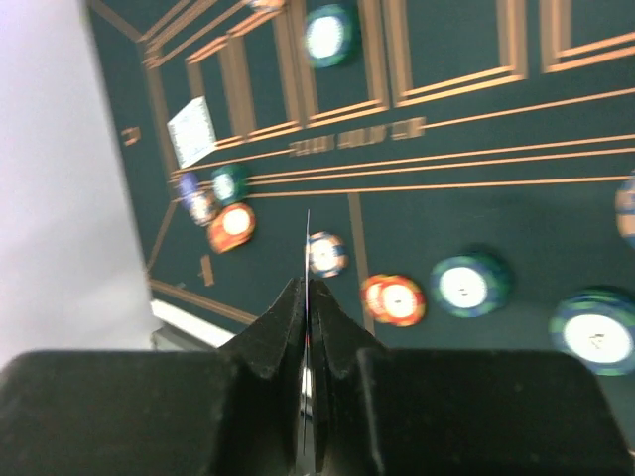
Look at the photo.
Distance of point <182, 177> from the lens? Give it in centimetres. Around 52.4 centimetres.
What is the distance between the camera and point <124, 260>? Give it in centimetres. Around 75.2 centimetres.
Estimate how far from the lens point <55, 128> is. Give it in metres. Around 0.676 metres.
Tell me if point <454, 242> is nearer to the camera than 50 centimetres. Yep.
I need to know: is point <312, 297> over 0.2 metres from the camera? Nope.
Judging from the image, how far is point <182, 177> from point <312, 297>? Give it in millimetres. Around 453 millimetres.
